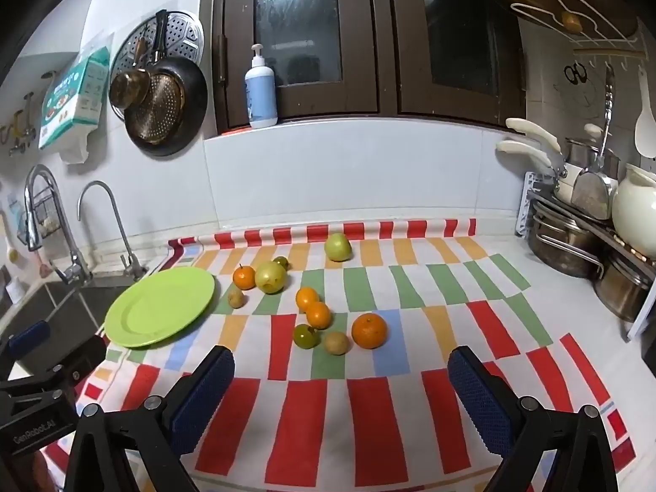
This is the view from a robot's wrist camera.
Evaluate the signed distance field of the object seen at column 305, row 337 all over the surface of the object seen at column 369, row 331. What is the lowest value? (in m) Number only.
0.041
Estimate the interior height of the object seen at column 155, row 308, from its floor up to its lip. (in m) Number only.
0.013
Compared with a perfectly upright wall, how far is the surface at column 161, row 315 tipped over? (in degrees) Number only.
89
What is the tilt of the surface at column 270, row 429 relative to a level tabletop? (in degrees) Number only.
0
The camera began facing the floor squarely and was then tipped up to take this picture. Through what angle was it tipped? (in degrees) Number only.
64
